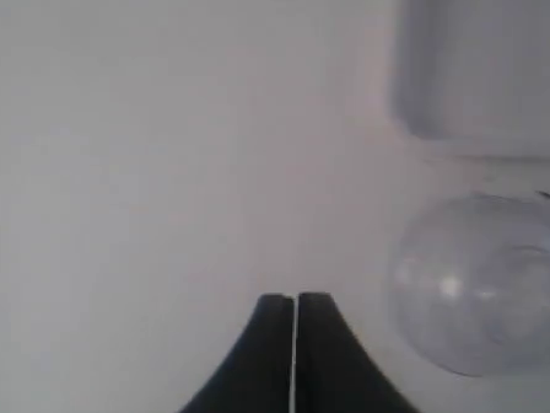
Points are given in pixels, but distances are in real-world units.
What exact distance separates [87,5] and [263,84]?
97mm

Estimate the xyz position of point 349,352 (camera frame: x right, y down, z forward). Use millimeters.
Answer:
(11, 22, 93)

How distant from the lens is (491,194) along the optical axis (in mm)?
317

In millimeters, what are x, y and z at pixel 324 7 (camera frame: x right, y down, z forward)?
(26, -104, 312)

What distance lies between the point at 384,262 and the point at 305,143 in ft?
0.242

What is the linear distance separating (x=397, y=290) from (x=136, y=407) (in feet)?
0.459

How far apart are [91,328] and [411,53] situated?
8.35 inches

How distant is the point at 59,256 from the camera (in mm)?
302

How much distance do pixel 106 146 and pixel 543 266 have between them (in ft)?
0.758

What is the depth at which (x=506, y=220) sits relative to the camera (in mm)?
312

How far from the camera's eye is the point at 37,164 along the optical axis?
30.1 cm

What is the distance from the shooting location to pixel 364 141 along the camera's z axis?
312mm

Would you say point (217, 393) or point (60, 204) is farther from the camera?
point (60, 204)

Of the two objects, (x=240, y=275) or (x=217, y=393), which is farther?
(x=240, y=275)

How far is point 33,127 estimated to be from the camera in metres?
0.302

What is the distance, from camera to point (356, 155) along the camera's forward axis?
312mm

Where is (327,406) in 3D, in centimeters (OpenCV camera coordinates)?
(0.7, 2.5, 7.9)

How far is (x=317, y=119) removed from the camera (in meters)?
0.311

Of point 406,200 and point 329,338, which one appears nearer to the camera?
point 329,338

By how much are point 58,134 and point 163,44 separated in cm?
6.9

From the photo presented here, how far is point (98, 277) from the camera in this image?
303 millimetres
